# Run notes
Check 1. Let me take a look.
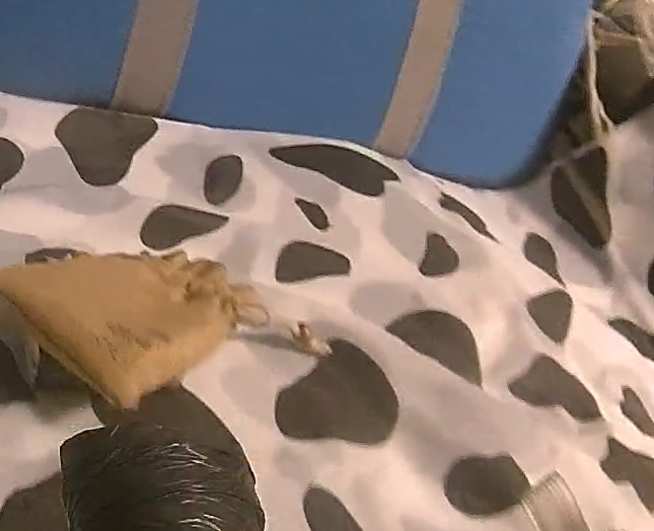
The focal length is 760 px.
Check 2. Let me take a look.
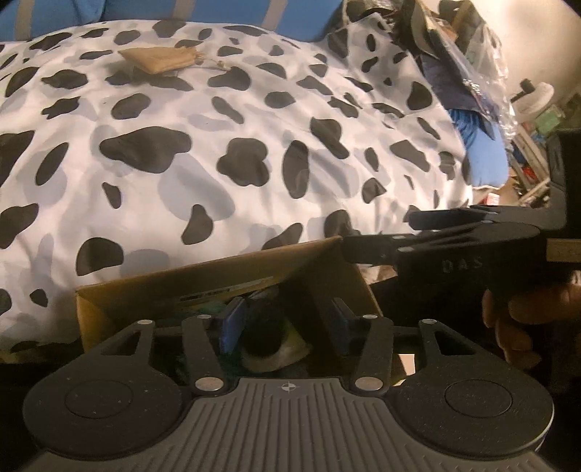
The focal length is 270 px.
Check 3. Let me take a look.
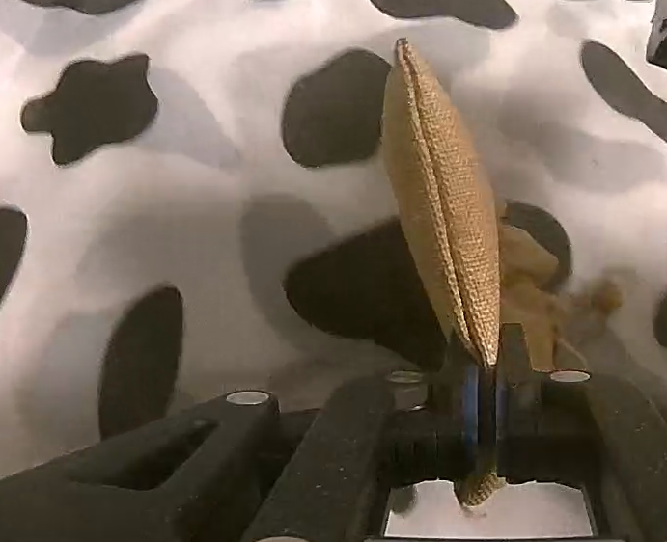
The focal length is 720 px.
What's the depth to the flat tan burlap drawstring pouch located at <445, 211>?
approximately 129 millimetres
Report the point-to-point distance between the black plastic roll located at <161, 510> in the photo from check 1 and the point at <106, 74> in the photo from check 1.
approximately 461 millimetres
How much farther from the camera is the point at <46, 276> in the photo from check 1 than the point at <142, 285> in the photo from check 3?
82 millimetres
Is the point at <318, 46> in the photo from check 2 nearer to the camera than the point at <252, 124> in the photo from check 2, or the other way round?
the point at <252, 124> in the photo from check 2
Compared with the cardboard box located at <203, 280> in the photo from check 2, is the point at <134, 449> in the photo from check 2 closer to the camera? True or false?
true
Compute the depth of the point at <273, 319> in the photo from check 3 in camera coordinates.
approximately 250 millimetres
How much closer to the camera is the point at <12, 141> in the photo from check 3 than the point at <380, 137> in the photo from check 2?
177 millimetres
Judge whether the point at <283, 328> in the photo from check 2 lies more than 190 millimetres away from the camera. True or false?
true
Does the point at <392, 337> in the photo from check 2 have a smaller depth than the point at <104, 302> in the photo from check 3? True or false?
true
